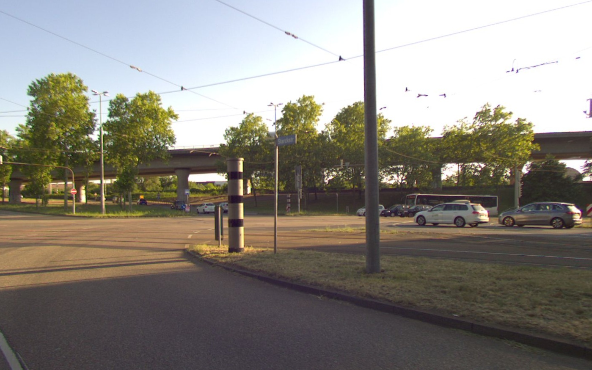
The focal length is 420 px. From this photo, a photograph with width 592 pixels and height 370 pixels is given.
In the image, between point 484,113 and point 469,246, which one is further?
point 484,113

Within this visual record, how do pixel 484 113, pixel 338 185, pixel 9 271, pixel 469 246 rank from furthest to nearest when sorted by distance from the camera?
pixel 484 113, pixel 338 185, pixel 469 246, pixel 9 271

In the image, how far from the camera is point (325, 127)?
65.7m

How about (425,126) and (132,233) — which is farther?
(425,126)

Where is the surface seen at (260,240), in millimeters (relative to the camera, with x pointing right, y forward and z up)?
(-1233, 14303, -1856)

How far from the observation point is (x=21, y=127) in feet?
187

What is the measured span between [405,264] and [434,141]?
7549 centimetres

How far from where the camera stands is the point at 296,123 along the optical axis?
6708 cm

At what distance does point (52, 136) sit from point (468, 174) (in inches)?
2492

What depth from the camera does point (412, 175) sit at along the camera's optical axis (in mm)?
64617

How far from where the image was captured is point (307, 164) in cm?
6521

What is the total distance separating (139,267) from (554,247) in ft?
33.2

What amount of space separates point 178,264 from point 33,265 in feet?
11.5

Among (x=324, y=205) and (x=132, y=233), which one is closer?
(x=132, y=233)

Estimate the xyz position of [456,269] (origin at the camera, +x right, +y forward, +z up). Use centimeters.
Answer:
(283, 755, -145)

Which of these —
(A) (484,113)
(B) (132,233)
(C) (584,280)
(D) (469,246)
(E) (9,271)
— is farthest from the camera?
(A) (484,113)

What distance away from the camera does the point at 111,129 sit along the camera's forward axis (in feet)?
184

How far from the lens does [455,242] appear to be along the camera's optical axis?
1253 cm

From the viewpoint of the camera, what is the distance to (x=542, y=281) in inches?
248

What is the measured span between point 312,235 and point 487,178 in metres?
60.1

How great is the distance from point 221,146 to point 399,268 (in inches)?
2914

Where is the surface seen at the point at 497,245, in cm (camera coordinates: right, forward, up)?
(537, 1152, -157)

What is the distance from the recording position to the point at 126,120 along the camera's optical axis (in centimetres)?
5661
